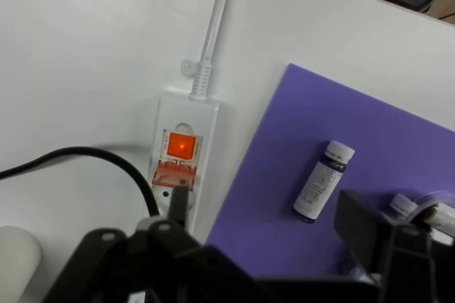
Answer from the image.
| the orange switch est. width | 0.022 meters |
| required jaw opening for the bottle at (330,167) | 0.024 meters |
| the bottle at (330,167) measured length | 0.080 meters |
